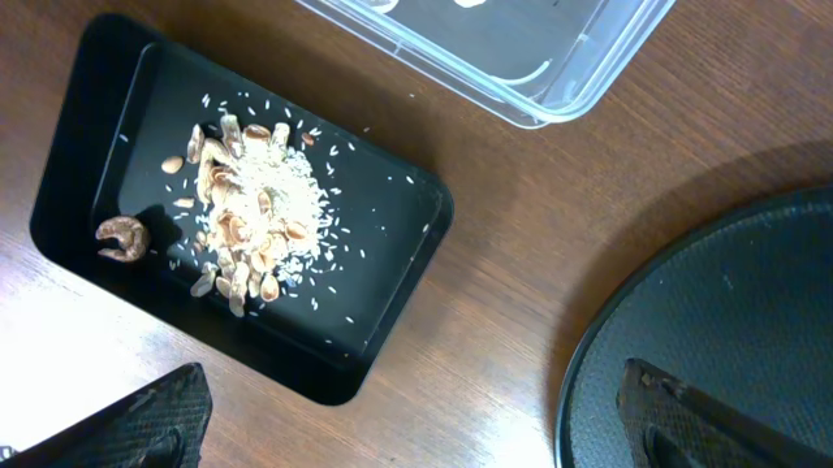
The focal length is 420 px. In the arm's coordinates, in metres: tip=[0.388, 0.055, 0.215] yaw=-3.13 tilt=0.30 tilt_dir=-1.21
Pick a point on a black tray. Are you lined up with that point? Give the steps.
Black tray: pixel (143, 79)
Spot straight below the gripper: (448, 231)
Error right in the picture ~ -0.226 m
Error up in the picture ~ 0.108 m
Picture right, in the arm's axes = (cos(yaw), sin(yaw)) = (cos(-3.13), sin(-3.13)) = (-1.000, -0.012)
Picture up, in the arm's axes = (-sin(yaw), cos(yaw)) = (0.012, -1.000)
Move = error right * picture right + error up * picture up = -0.226 * (-1.000, -0.012) + 0.108 * (0.012, -1.000) = (0.227, -0.105) m
Target = tip + move = (0.388, 0.055) + (0.227, -0.105) = (0.615, -0.050) m
Length of the move = sqrt(0.227**2 + (-0.105)**2) = 0.250 m
Lined up (within 0.02 m)? 0.250 >= 0.02, so no
